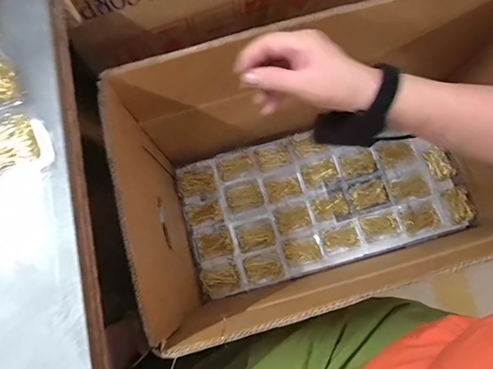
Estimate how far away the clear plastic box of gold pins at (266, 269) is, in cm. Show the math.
Endpoints: (245, 276), (282, 264)
Real size ≈ 7.7 cm
Size in pixels = √((282 − 245)² + (276 − 264)²) = 39 px
Focal length ≈ 370 px
Distance = focal length × real size / size in pixels = 370 × 7.7 / 39 = 73.1 cm
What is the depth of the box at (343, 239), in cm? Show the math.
Endpoints: (322, 244), (358, 233)
Real size ≈ 7.8 cm
Size in pixels = √((358 − 322)² + (244 − 233)²) = 38 px
Distance = focal length × real size / size in pixels = 370 × 7.8 / 38 = 75.9 cm
